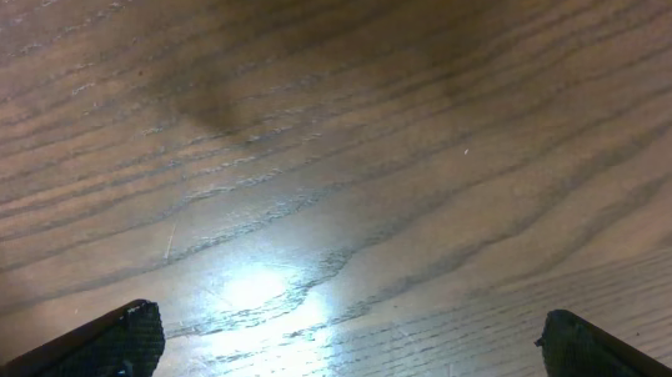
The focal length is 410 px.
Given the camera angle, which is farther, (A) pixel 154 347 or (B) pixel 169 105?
(B) pixel 169 105

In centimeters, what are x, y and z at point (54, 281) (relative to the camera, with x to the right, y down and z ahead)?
(-11.0, 3.6, 16.0)

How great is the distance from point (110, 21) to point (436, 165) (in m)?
0.123

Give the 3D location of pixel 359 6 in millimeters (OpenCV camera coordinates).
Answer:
(8, -61, 136)

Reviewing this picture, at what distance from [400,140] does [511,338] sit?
97 millimetres

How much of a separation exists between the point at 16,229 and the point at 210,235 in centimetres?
7.2

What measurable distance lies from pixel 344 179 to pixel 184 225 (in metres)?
0.063

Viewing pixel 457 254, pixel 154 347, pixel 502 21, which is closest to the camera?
pixel 154 347

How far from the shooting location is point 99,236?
0.510ft

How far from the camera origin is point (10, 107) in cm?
14.4

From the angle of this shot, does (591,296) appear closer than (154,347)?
No

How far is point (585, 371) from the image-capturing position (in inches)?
3.07

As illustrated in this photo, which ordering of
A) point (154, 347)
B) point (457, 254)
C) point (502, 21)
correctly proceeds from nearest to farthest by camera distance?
point (154, 347)
point (502, 21)
point (457, 254)

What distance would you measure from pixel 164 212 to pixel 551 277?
15.4 centimetres

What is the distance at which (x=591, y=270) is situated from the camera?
0.160 m

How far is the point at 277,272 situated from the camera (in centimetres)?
15.9

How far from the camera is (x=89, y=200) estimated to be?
152 mm

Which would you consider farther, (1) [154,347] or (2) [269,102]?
(2) [269,102]

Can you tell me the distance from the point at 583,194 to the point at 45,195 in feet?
0.664

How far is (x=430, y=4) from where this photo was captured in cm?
13.5

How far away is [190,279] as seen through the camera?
160 mm

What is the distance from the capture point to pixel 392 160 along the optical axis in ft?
0.487

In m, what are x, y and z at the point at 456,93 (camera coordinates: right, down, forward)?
(0.043, -0.034, 0.142)
